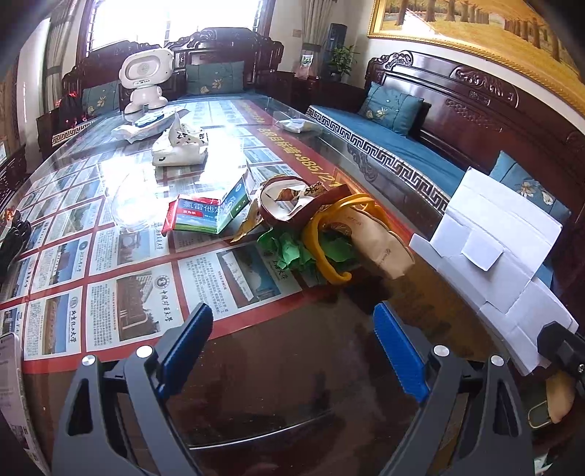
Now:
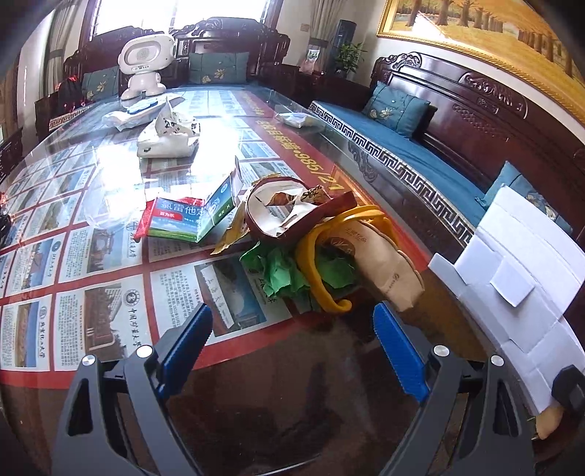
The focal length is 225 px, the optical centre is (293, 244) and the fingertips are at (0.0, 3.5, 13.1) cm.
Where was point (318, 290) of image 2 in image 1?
[323, 265]
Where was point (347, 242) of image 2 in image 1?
[344, 225]
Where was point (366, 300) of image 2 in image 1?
[365, 278]
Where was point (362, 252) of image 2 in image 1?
[358, 233]
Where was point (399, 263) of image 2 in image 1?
[390, 241]
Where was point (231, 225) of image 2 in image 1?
[247, 218]
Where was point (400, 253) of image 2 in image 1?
[392, 234]
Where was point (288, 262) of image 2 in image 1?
[297, 243]
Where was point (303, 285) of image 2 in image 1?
[310, 258]
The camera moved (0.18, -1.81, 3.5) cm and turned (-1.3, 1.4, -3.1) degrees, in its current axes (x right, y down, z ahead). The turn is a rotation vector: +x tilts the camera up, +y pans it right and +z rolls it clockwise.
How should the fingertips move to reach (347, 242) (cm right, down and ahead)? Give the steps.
In image 1: (344, 225)
Lens distortion: small
Corrected for the turn = (344, 225) rotated by (1.3, -1.4, 3.1) degrees = (339, 223)
Parallax in y = 223 - 242 = -19 px
Pixels from centre = 223 - 244 = -21 px
Depth = (focal length * move down - pixels from centre * move ahead) / parallax = (225 * (-1.81) - (-21) * 3.5) / (-19) = (-407.25 - (-73.5)) / (-19) = -333.75 / (-19) = 17.6 cm
Right of the camera = (x - centre x) * depth / focal length = (347 - 293) * 17.6 / 225 = 4.2 cm
Down from the camera = (y - centre y) * depth / focal length = (242 - 244) * 17.6 / 225 = -0.2 cm
From the fingertips = (right, down, depth) - fingertips = (4.2, -0.2, 17.6) - (0.0, 3.5, 13.1) = (4.2, -3.7, 4.5) cm
Between the fingers? no
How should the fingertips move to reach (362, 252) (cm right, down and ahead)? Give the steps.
In image 1: (358, 233)
Lens distortion: small
Corrected for the turn = (358, 233) rotated by (1.3, -1.4, 3.1) degrees = (353, 231)
Parallax in y = 231 - 252 = -21 px
Pixels from centre = 231 - 244 = -13 px
Depth = (focal length * move down - pixels from centre * move ahead) / parallax = (225 * (-1.81) - (-13) * 3.5) / (-21) = (-407.25 - (-45.5)) / (-21) = -361.75 / (-21) = 17.2 cm
Right of the camera: about 5.4 cm
Down from the camera: about 0.7 cm
From the fingertips = (right, down, depth) - fingertips = (5.4, 0.7, 17.2) - (0.0, 3.5, 13.1) = (5.4, -2.8, 4.1) cm
Between the fingers? no
